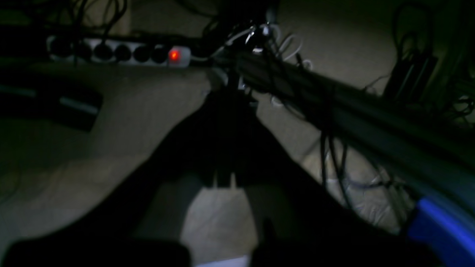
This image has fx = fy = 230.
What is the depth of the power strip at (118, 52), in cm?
52.0
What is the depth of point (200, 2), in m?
0.599
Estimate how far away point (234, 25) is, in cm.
62.7
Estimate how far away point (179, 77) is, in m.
0.677
